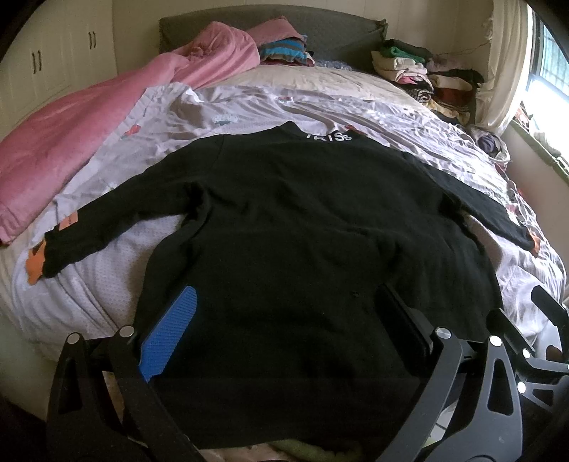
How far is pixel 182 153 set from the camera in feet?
1.005

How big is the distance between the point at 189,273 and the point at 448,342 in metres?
0.179

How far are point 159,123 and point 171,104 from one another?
12.8 cm

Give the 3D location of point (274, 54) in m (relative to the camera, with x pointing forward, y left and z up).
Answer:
(1.243, 0.071, 1.262)

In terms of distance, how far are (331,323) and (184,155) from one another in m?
0.305

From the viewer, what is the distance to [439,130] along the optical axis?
1.934ft

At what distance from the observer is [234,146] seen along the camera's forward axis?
32.5 cm

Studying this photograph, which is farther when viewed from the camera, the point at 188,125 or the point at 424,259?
the point at 188,125

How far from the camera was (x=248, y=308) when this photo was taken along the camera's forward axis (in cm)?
16.7

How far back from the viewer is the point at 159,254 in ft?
0.558

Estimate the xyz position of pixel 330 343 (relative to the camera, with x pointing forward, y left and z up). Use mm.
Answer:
(157, -37, -94)

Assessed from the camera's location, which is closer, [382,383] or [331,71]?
[382,383]

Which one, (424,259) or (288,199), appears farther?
(288,199)

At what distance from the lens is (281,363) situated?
0.474ft

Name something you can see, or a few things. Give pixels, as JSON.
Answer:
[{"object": "pink blanket", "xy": [71, 135]}, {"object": "orange cuff", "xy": [36, 267]}, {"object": "grey headboard", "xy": [338, 36]}]

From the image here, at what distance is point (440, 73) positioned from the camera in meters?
1.129

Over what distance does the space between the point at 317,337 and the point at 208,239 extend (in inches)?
5.09

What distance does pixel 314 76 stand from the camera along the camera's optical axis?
101.7 cm
